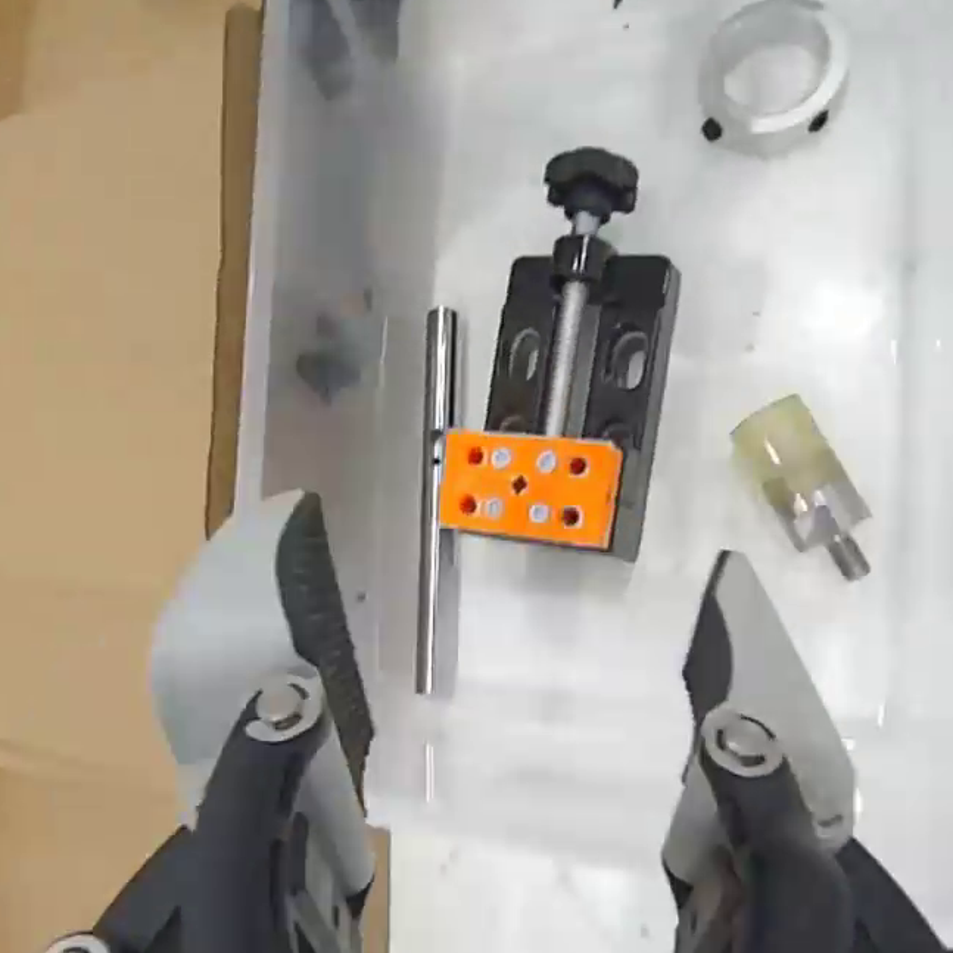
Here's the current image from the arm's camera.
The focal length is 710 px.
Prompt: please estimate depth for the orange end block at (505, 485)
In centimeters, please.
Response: Approximately 22.3 cm

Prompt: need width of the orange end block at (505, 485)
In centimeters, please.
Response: Approximately 3.2 cm

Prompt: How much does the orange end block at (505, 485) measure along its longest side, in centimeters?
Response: Approximately 5.6 cm

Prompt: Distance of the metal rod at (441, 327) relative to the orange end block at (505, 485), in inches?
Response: Approximately 3.5 in

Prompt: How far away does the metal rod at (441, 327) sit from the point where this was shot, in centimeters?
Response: Approximately 27.6 cm

